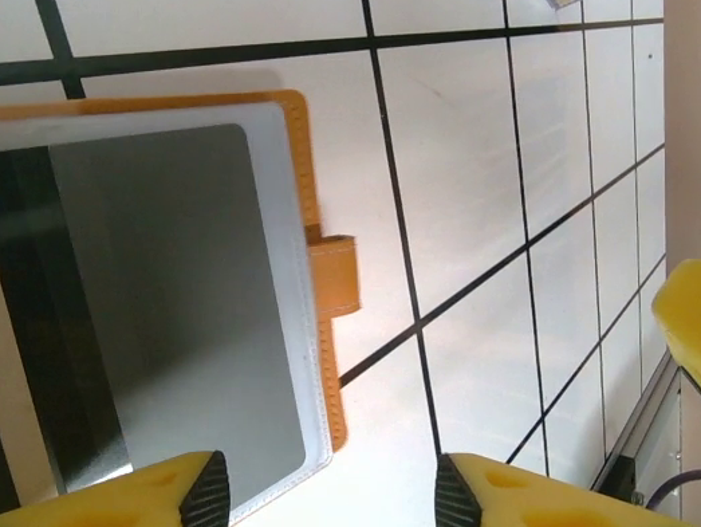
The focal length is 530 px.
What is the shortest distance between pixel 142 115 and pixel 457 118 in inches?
5.55

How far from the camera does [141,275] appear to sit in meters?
0.102

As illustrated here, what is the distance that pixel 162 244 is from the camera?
105 millimetres

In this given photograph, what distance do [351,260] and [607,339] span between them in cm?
29.6

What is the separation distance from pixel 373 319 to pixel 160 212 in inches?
3.64

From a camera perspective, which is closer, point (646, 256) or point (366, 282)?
point (366, 282)

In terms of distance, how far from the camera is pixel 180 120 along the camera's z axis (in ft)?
0.356

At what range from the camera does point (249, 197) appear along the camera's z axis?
0.121 meters

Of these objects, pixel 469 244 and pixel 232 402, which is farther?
pixel 469 244

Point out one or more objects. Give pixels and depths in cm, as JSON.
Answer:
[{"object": "holder", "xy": [334, 274], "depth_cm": 14.8}]

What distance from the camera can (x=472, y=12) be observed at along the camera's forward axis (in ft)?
0.719

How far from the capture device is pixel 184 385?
0.110 meters

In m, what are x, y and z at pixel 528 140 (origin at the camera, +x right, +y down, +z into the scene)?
(0.087, -0.060, 0.265)

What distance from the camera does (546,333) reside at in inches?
11.61

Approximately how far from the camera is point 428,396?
20.7 cm

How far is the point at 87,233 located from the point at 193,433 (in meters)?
0.048

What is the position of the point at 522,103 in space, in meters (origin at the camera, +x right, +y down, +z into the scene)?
(0.081, -0.075, 0.258)

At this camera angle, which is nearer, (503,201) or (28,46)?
(28,46)
